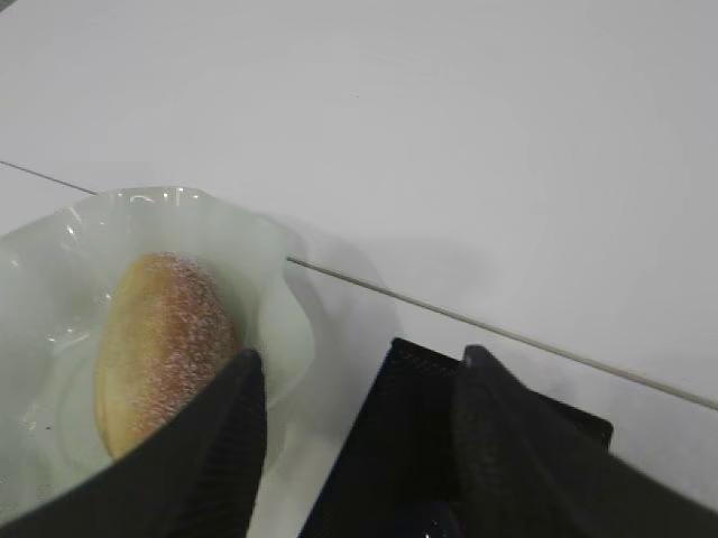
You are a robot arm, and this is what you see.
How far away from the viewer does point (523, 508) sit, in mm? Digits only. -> 78
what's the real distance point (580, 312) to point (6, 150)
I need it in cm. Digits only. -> 47.8
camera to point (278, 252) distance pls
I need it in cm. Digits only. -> 29.4
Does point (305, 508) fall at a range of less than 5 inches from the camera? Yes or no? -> no
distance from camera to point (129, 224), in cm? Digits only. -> 34.3
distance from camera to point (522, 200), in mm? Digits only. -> 357
